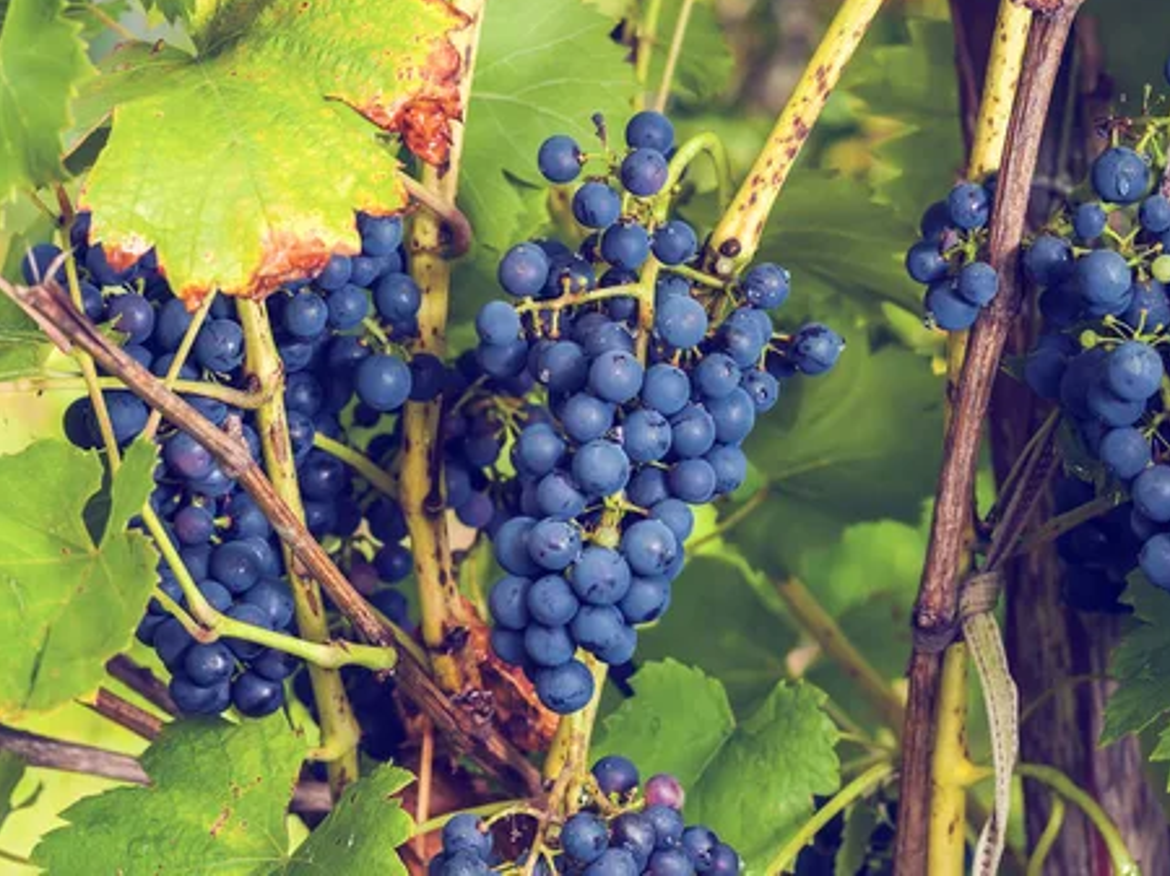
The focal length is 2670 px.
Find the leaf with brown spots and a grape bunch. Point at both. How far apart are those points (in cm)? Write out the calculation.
Leaf with brown spots: pixel (279, 123), depth: about 74.6 cm
Grape bunch: pixel (617, 409), depth: about 76.5 cm
Offset in the image plane: about 12.5 cm
Depth offset = 76.5 - 74.6 = 1.9 cm
Distance = sqrt(offset in the image plane^2 + depth offset^2) = sqrt(12.5^2 + 1.9^2) = 12.6 cm
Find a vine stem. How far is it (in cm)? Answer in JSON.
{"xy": [438, 295], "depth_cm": 83.1}
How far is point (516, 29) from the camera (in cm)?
94.0
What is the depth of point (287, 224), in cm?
72.5
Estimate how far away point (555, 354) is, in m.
0.765
